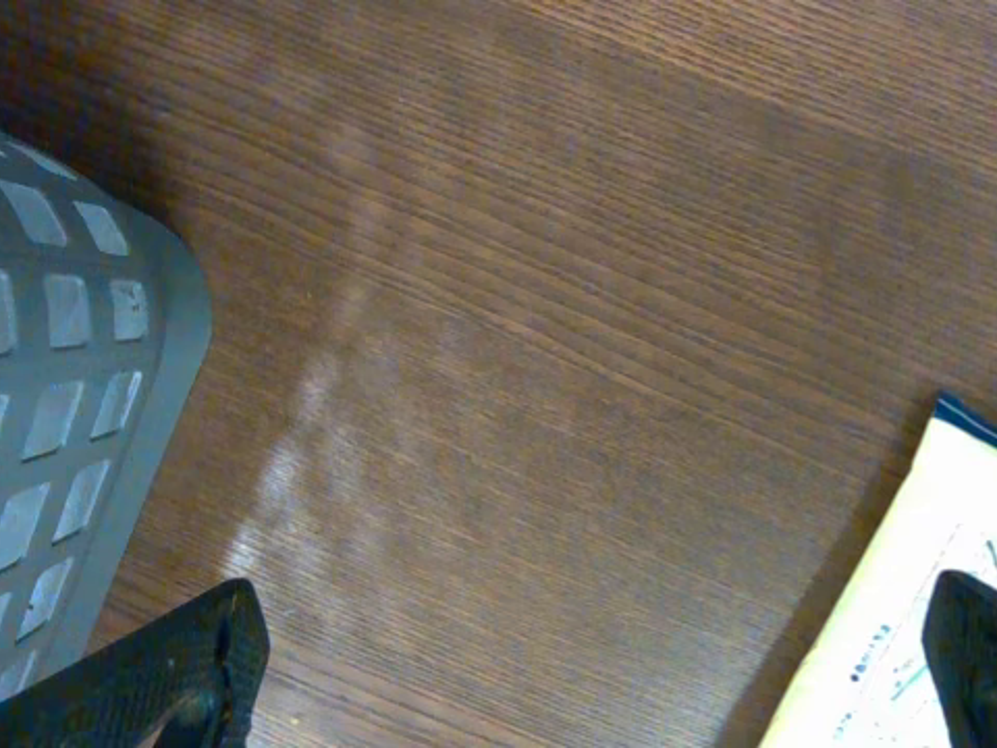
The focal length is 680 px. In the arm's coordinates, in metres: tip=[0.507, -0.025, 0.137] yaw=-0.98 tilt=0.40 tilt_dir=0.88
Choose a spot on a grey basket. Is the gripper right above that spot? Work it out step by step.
Grey basket: pixel (69, 287)
Spot straight below the gripper: (644, 441)
Error right in the image ≈ -0.148 m
Error up in the image ≈ 0.049 m
Image right, in the arm's axes = (cos(yaw), sin(yaw)) = (cos(-0.98), sin(-0.98)) = (0.557, -0.830)
Image up, in the arm's axes = (-sin(yaw), cos(yaw)) = (0.830, 0.557)
Move = error right · image right + error up · image up = -0.148 · (0.557, -0.830) + 0.049 · (0.830, 0.557) = (-0.042, 0.150) m
Target = tip + move = (0.507, -0.025) + (-0.042, 0.150) = (0.465, 0.125) m
Length of the move = √((-0.042)² + 0.150²) = 0.156 m
Lined up (within 0.02 m)? 0.156 ≥ 0.02, so no
